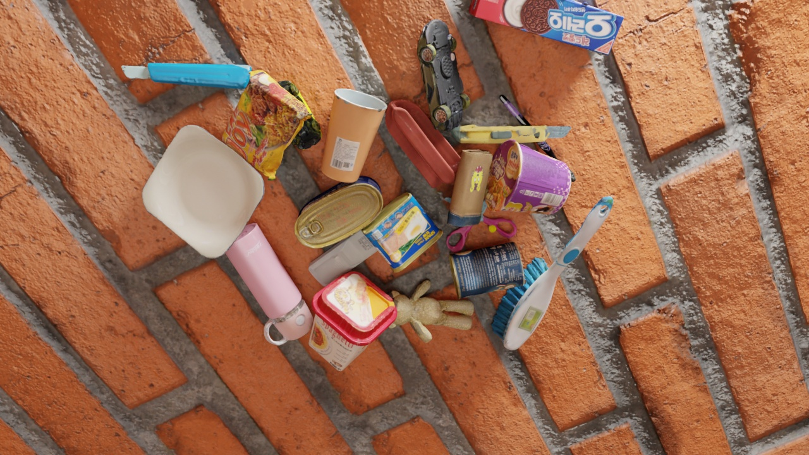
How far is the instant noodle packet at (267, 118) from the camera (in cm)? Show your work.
Edges: (285, 89), (243, 157)
Real span across the line of sight ~ 11.5 cm
Apparent span = sqrt((285 - 243)**2 + (157 - 89)**2) = 80 px
Focal length ~ 580 px
Depth = focal length * real span / apparent span = 580 * 11.5 / 80 = 83.4 cm
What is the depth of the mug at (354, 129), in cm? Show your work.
Edges: (361, 91), (344, 182)
Real span across the line of sight ~ 13.6 cm
Apparent span = sqrt((361 - 344)**2 + (182 - 91)**2) = 93 px
Depth = focal length * real span / apparent span = 580 * 13.6 / 93 = 84.8 cm
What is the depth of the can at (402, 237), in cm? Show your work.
Edges: (378, 251), (425, 212)
Real span across the line of sight ~ 9.6 cm
Apparent span = sqrt((425 - 378)**2 + (251 - 212)**2) = 61 px
Depth = focal length * real span / apparent span = 580 * 9.6 / 61 = 91.3 cm
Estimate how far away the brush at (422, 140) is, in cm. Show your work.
Edges: (390, 101), (453, 182)
Real span across the line of sight ~ 15.3 cm
Apparent span = sqrt((453 - 390)**2 + (182 - 101)**2) = 103 px
Depth = focal length * real span / apparent span = 580 * 15.3 / 103 = 86.2 cm
